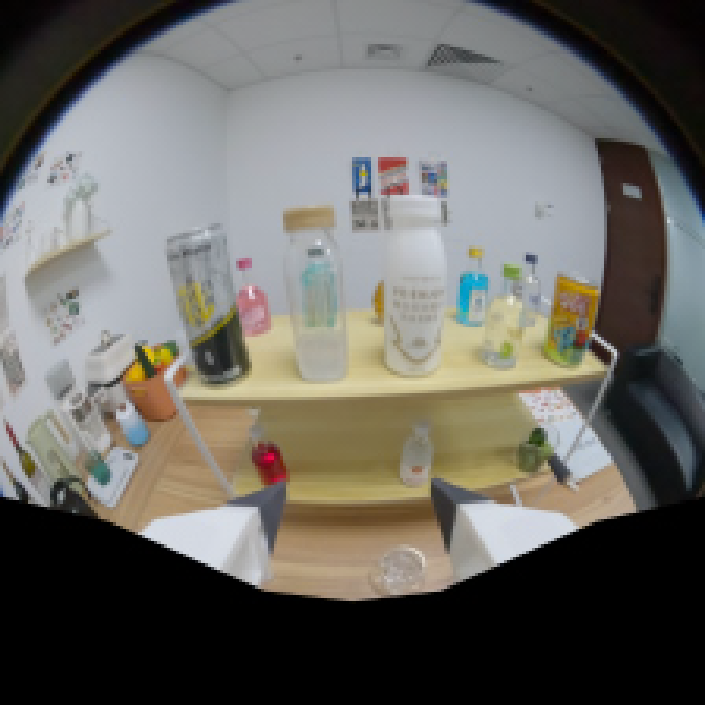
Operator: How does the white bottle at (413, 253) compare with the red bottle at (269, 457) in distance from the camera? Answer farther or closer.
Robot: closer
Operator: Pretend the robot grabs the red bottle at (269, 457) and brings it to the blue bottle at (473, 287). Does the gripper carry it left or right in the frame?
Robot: right
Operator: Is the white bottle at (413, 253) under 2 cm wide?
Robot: no
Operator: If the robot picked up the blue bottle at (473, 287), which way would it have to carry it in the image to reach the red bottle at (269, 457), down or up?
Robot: down
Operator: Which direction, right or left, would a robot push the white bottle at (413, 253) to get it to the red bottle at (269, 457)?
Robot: left
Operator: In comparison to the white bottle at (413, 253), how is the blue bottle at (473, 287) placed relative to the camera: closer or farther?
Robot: farther
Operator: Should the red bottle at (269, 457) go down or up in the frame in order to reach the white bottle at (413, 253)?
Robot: up
